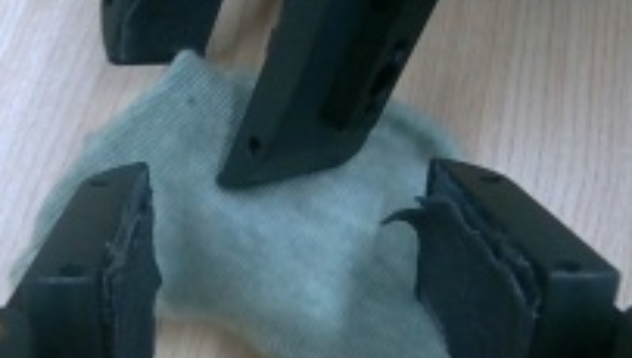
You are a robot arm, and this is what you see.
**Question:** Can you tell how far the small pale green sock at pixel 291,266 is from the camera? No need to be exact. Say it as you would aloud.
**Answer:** twelve centimetres

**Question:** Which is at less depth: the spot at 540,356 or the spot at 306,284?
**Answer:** the spot at 540,356

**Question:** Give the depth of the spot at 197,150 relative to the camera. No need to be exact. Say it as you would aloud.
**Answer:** eleven centimetres

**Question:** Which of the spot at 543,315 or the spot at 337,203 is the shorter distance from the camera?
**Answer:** the spot at 543,315

